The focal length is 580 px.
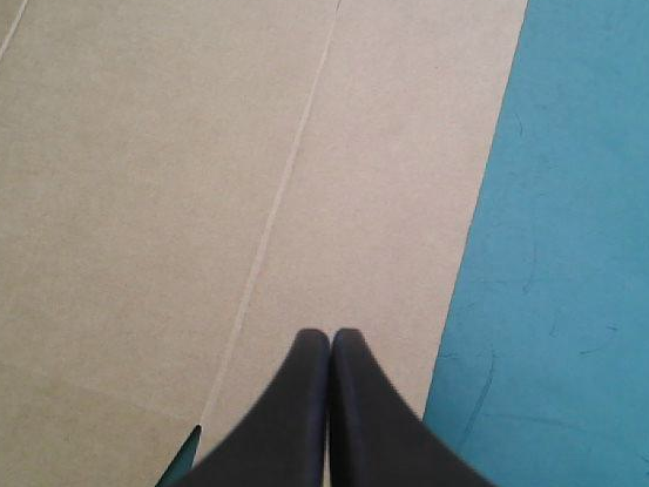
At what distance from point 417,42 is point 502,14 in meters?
0.048

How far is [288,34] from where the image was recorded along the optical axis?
12.58 inches

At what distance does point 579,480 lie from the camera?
265 millimetres

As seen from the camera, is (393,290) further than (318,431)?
Yes

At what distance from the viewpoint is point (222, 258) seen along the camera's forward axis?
298mm

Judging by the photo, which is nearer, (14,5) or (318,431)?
(318,431)

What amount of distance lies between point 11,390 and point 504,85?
0.962ft

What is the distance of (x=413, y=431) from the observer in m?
0.083

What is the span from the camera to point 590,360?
275 mm

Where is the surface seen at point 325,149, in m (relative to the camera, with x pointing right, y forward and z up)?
(0.001, 0.305, 0.050)

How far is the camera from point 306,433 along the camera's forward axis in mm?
81

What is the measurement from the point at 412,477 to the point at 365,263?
0.221 m

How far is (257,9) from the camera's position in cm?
32.4

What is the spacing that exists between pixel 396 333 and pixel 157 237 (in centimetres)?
13.2

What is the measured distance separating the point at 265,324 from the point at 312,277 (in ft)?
0.107

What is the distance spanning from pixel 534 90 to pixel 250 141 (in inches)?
6.00

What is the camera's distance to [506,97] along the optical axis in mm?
304

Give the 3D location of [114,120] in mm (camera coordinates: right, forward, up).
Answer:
(-116, 318, 68)

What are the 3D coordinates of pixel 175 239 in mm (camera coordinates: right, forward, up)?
(-77, 302, 2)

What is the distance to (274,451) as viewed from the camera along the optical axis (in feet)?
0.251

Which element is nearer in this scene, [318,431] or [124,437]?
[318,431]
